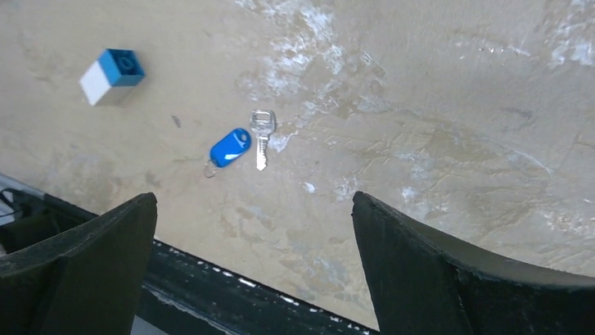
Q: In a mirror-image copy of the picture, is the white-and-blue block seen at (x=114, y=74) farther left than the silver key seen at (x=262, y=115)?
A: no
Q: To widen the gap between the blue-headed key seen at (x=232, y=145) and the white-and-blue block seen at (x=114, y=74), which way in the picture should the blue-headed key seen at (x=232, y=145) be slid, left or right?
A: right
